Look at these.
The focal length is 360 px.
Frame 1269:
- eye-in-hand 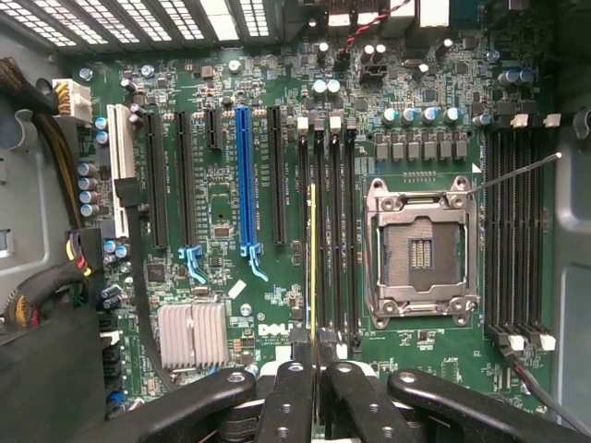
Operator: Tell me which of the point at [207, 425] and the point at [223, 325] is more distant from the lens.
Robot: In terms of distance to the camera, between the point at [207, 425] and the point at [223, 325] the larger belongs to the point at [223, 325].
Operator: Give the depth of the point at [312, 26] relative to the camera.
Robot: The range from the camera to the point at [312, 26] is 9 in.
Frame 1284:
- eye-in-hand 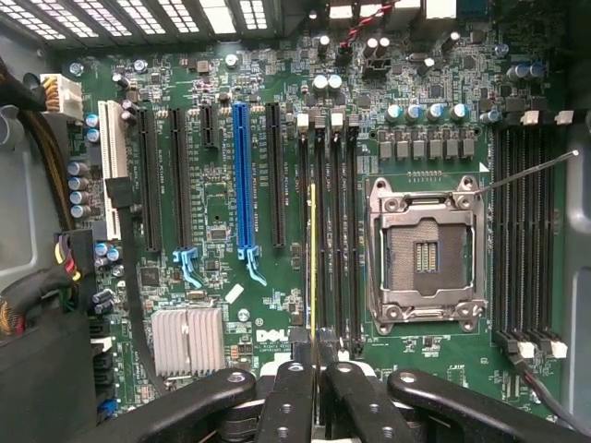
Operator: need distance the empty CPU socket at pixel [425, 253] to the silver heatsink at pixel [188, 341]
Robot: The Euclidean distance from the empty CPU socket at pixel [425, 253] to the silver heatsink at pixel [188, 341] measures 6 in.
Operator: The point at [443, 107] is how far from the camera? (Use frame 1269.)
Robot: The camera is separated from the point at [443, 107] by 9 in.
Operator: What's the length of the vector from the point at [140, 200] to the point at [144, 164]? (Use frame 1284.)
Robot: A straight line from the point at [140, 200] to the point at [144, 164] would be 1 in long.
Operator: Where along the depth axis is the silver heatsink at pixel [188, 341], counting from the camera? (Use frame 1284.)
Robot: The depth at the silver heatsink at pixel [188, 341] is 9 in.
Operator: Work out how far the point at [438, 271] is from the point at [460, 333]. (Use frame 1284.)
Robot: distance from the point at [438, 271] to the point at [460, 333] is roughly 2 in
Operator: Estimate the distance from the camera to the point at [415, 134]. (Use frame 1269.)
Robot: The distance from the camera to the point at [415, 134] is 9 in.
